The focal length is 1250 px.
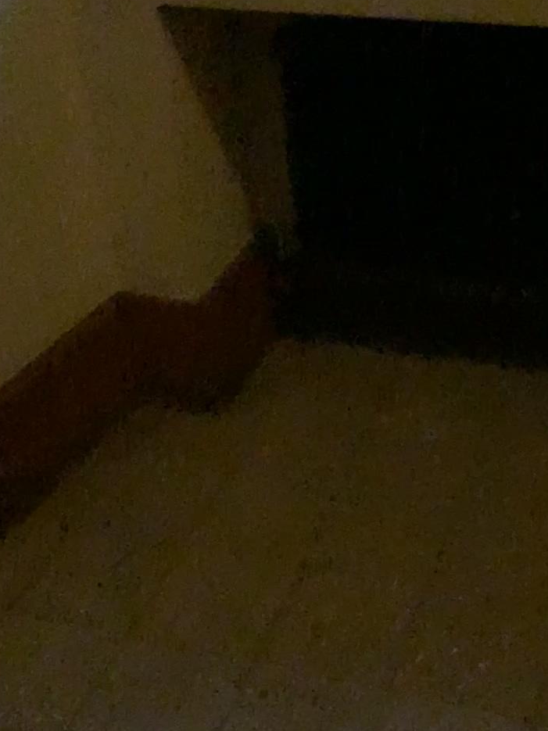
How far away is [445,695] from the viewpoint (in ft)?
5.80

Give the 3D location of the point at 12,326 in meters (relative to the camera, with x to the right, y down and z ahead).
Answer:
(-0.43, -0.07, 2.12)

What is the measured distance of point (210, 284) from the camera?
7.62 ft

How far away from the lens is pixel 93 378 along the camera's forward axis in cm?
228

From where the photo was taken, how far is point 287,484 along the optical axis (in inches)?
85.6

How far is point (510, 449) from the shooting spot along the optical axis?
219 centimetres

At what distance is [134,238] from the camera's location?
7.37 ft

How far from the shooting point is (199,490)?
2.18 meters

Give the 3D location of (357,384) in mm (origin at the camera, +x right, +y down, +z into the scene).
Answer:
(159, 36, 2397)

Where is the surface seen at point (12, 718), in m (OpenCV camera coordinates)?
(-0.35, 0.48, 1.82)

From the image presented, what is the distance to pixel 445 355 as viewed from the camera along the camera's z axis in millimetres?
2436

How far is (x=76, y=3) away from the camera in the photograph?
79.3 inches
